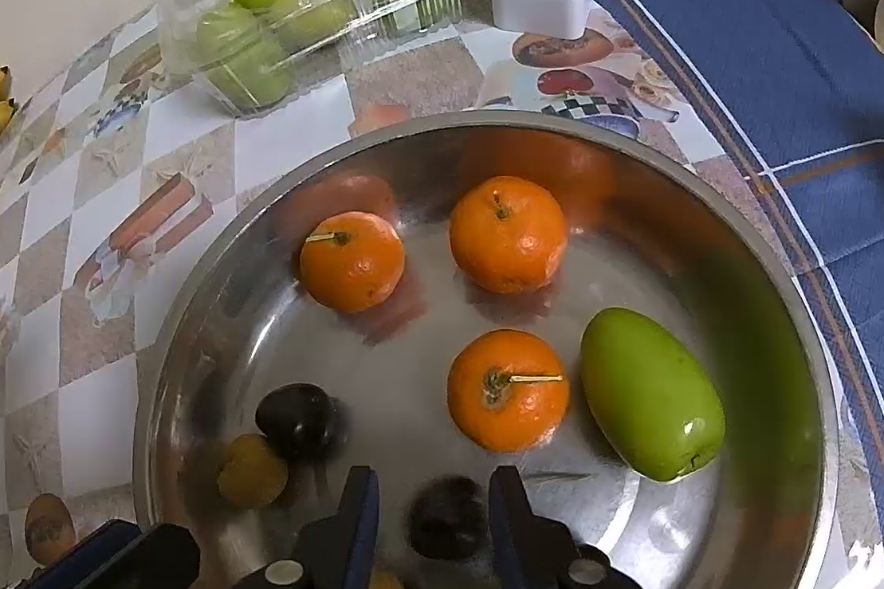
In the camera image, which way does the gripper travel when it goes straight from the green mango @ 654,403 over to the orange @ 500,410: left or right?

Left

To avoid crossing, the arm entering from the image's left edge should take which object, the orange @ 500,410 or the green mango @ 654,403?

The orange

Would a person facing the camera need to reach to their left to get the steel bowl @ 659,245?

Yes

